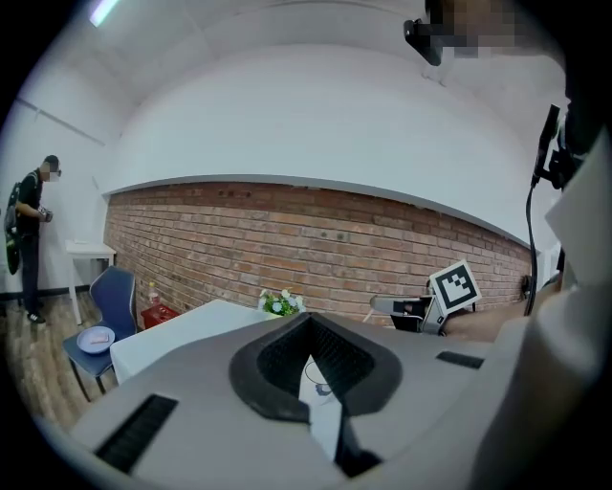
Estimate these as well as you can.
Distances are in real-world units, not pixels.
Question: How far is the spot at [342, 118] located from the spot at [264, 132]? A rough figure will do.
Answer: 41cm.

Question: What is the Euclidean distance between the spot at [373, 169] and the spot at [217, 135]? A rough figure will do.
Answer: 87cm.

Question: Depth of the spot at [217, 135] from the viewer? A rough figure will do.
Answer: 64cm.

Question: Between the spot at [420, 261] and the spot at [270, 132], how far is it? A rough figure will do.
Answer: 104cm.

Question: What's the camera depth reading for the spot at [339, 309]? A rough figure will do.
Answer: 69cm.

Question: The spot at [373, 169] vs the spot at [420, 261]: is the first one nearer the camera? Reply YES or NO.
Answer: YES.

